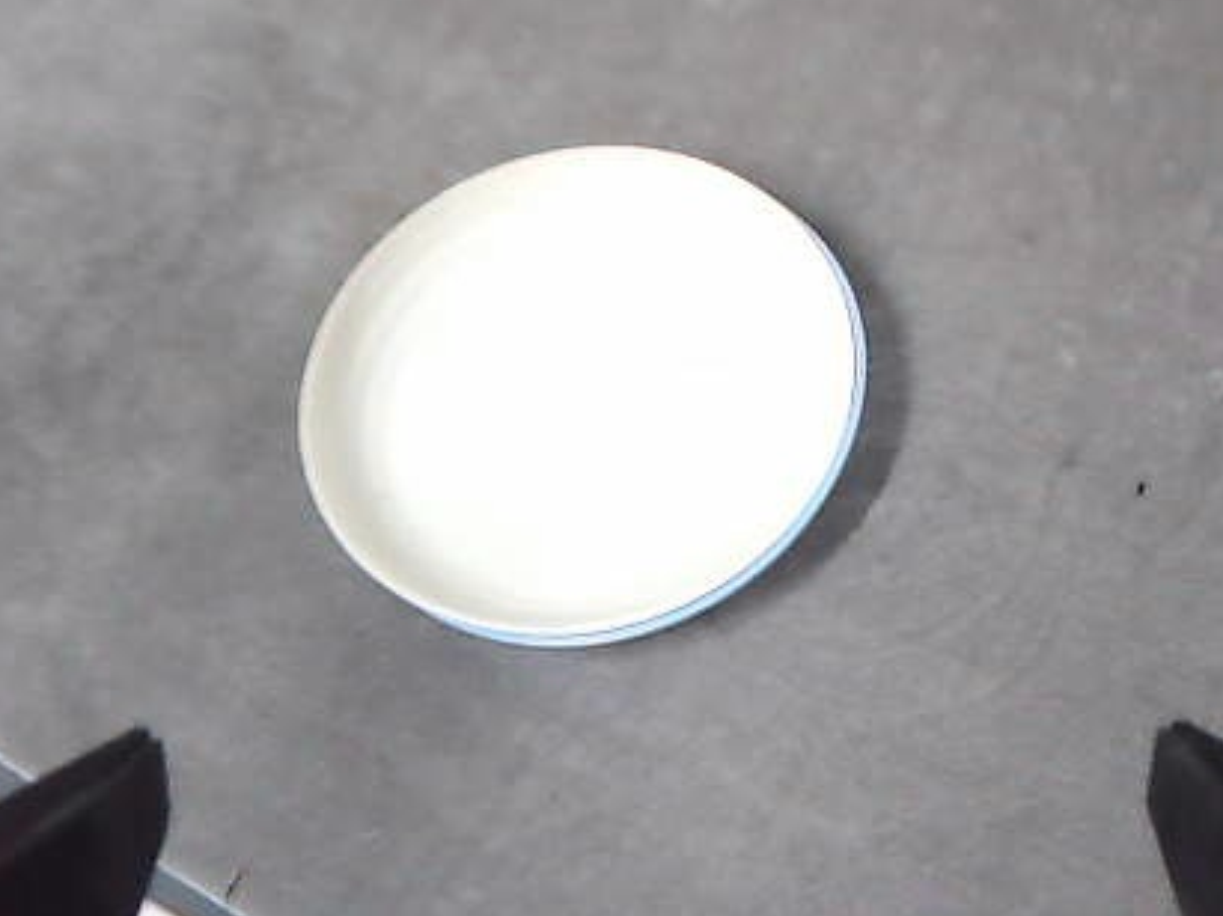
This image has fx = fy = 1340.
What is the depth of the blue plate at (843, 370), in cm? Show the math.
Real size ≈ 19.9 cm
Edge pixels: (387, 591), (778, 200)
Size in pixels = √((778 - 387)² + (591 - 200)²) = 553 px
Depth = focal length · real size / size in pixels = 1340 · 19.9 / 553 = 48.2 cm
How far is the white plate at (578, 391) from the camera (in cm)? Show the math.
Real size ≈ 19.9 cm
Edge pixels: (387, 591), (778, 200)
Size in pixels = √((778 - 387)² + (591 - 200)²) = 553 px
Depth = focal length · real size / size in pixels = 1340 · 19.9 / 553 = 48.2 cm
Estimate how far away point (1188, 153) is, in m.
0.49
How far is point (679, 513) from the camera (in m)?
0.47
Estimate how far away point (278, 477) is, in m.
0.53
